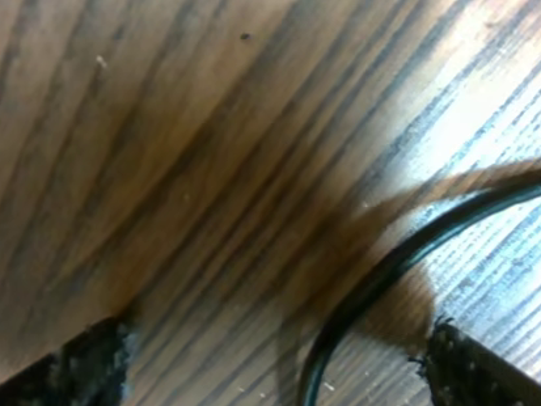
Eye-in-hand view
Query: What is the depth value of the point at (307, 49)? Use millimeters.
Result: Seen from the camera, the point at (307, 49) lies at a depth of 74 mm.
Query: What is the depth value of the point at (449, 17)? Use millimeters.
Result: Seen from the camera, the point at (449, 17) lies at a depth of 72 mm.
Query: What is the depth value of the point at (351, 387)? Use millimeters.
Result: Seen from the camera, the point at (351, 387) lies at a depth of 105 mm.
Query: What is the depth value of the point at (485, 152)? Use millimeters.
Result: Seen from the camera, the point at (485, 152) lies at a depth of 82 mm.
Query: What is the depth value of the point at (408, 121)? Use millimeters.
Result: Seen from the camera, the point at (408, 121) lies at a depth of 79 mm.
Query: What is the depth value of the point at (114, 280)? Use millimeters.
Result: Seen from the camera, the point at (114, 280) lies at a depth of 93 mm.
